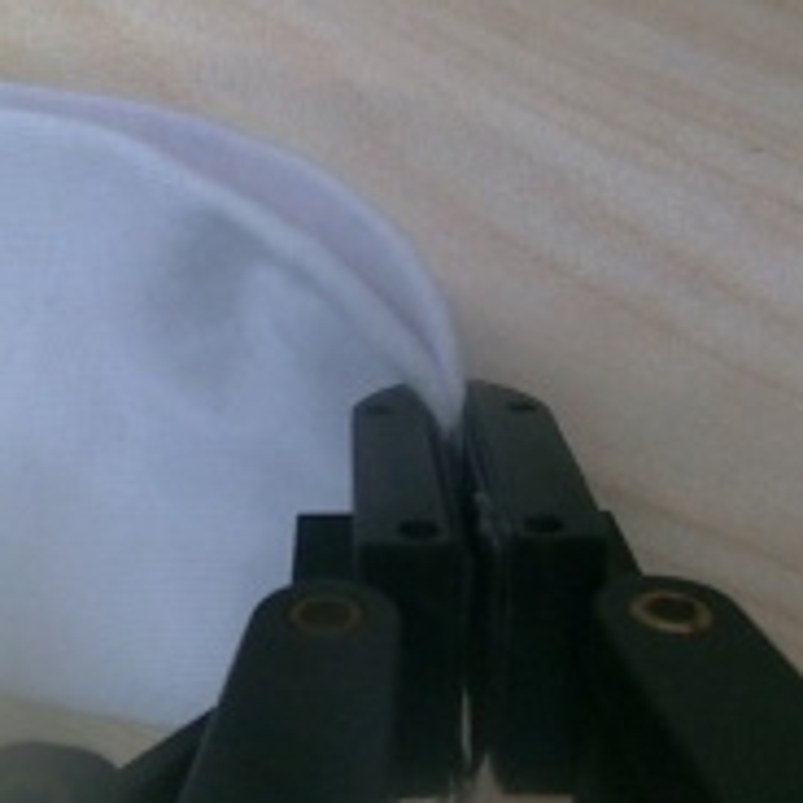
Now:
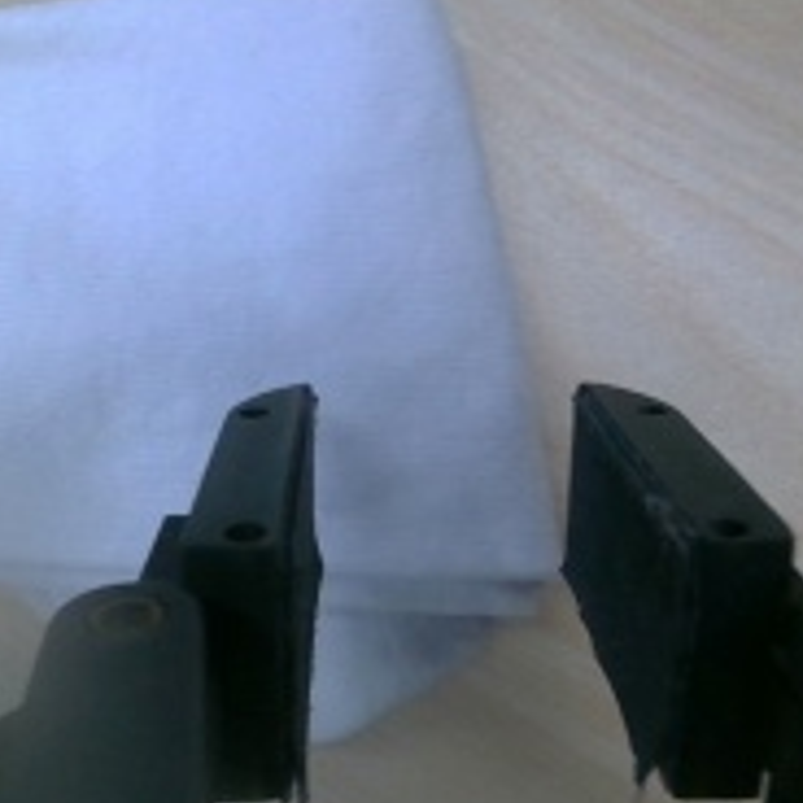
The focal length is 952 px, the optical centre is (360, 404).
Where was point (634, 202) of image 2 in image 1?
out of view
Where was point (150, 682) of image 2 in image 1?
on the gripper
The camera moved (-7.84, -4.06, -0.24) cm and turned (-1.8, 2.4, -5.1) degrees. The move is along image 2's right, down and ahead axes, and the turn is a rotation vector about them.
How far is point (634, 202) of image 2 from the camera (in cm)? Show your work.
Match in image 1: out of view, so can't triangulate
Depth by eye: about 14.1 cm
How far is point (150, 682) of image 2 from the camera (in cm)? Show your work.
Match in image 1: it moves with the camera, so can't triangulate
Depth by eye: about 6.2 cm
